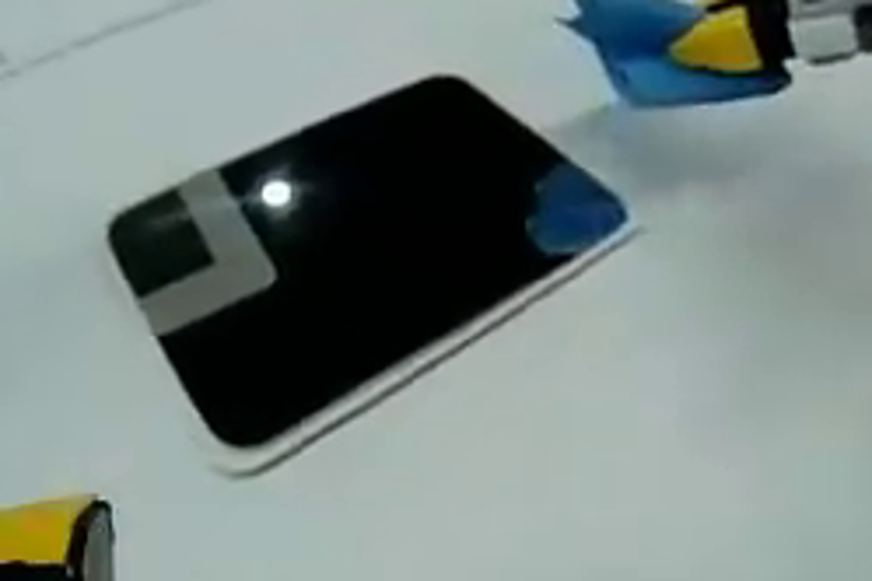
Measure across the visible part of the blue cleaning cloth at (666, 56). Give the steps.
Actual size ≈ 5.4 cm
Edges: (650, 105), (683, 5)
Size in the image = √((683 - 650)² + (105 - 5)²) = 105 px
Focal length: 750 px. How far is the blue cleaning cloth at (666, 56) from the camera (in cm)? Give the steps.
Distance = focal length × actual size / size in the image = 750 × 5.4 / 105 = 38.6 cm
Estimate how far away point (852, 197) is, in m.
0.41
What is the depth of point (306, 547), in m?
0.24
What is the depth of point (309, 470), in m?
0.27
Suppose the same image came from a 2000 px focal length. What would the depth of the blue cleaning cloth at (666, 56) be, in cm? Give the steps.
Distance = focal length × actual size / size in the image = 2000 × 5.4 / 105 = 102.9 cm
